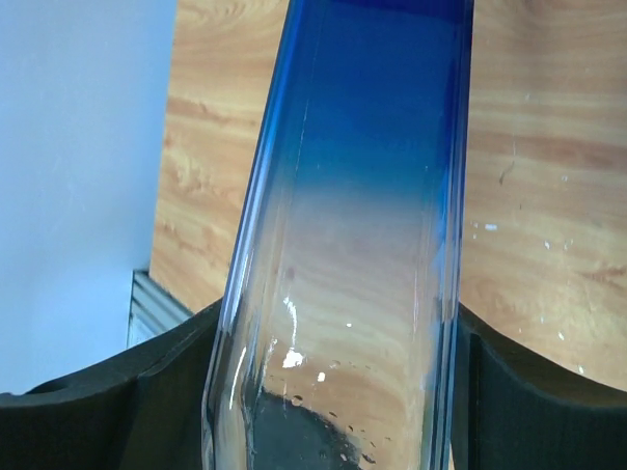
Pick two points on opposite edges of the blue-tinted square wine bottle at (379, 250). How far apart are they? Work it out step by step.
True size ≈ 5.8 cm
Edges: (236, 245), (460, 253)
Apparent size = √((460 - 236)² + (253 - 245)²) = 224 px
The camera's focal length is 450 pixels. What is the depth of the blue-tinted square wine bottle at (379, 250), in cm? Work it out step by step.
Distance from the camera = focal length · true size / apparent size = 450 · 5.8 / 224 = 11.7 cm
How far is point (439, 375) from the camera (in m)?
0.11
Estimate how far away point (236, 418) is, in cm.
10.3
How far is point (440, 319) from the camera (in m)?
0.11
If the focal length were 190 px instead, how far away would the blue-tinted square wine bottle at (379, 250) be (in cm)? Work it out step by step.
Distance from the camera = focal length · true size / apparent size = 190 · 5.8 / 224 = 4.9 cm
